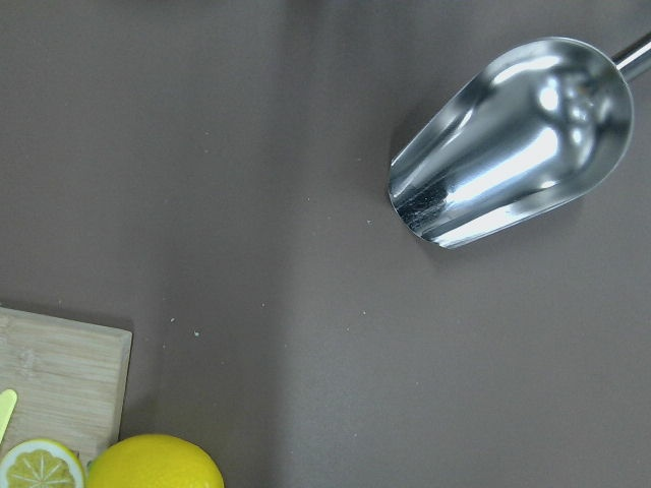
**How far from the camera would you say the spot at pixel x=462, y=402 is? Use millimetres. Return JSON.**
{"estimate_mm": 333}

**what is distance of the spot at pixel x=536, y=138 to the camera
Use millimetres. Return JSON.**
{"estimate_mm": 298}

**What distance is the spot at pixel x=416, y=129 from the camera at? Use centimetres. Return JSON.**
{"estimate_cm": 32.3}

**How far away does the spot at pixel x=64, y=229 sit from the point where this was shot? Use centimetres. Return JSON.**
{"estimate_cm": 33.2}

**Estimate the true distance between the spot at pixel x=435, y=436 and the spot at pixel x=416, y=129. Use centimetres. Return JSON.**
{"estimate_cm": 21.7}

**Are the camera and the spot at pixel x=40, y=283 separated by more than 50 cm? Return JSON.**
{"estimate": false}

